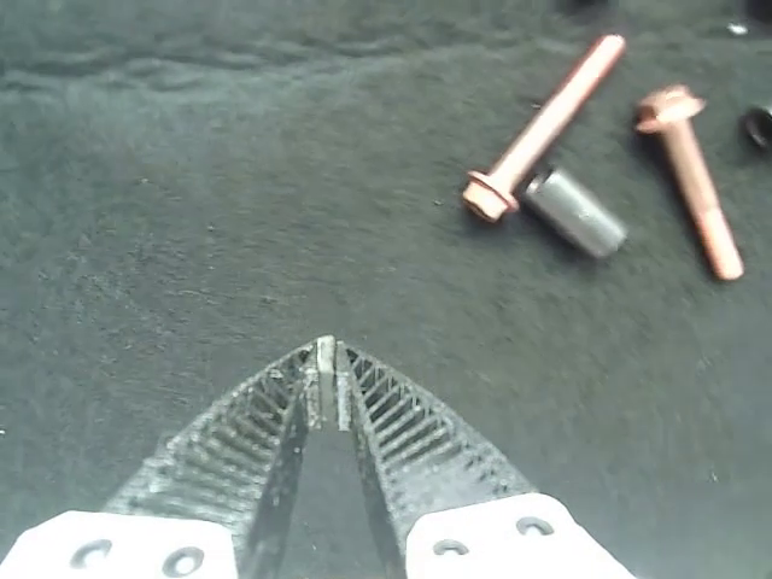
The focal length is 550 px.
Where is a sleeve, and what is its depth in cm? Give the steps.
Location: (577, 211)
Endpoints: (533, 177), (617, 250)
Size in the image = √((617 - 533)² + (250 - 177)²) = 111 px
Physical size ≈ 3.9 cm
Distance from the camera = focal length × physical size / size in the image = 550 × 3.9 / 111 = 19.3 cm
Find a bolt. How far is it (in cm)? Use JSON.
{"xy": [549, 120], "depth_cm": 18.2}
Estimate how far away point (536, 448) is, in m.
0.20
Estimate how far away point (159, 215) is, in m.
0.18
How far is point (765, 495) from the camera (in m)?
0.21
